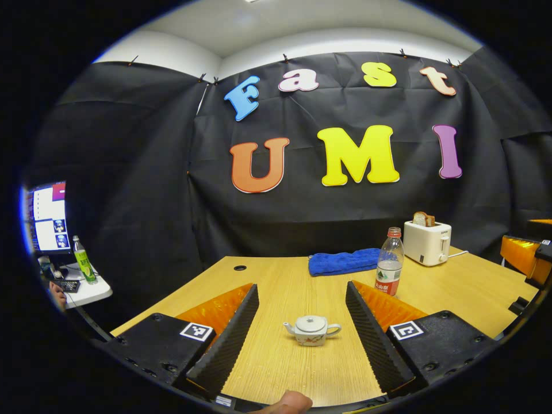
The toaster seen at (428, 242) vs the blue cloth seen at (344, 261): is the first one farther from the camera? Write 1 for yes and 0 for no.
0
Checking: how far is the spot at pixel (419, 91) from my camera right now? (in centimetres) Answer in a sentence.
The camera is separated from the spot at pixel (419, 91) by 56.3 centimetres.
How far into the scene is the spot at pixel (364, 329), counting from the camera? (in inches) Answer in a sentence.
Relative to the camera, the spot at pixel (364, 329) sits at a depth of 3.2 inches.
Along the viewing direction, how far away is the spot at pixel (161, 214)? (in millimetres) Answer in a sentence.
From the lens, the spot at pixel (161, 214) is about 796 millimetres away.
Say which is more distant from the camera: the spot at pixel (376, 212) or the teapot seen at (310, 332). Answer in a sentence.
Of the pair the spot at pixel (376, 212) and the teapot seen at (310, 332), the one farther out is the spot at pixel (376, 212).
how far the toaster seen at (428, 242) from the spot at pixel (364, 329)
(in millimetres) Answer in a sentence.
Measured point to point, the toaster seen at (428, 242) and the spot at pixel (364, 329) are 563 millimetres apart.
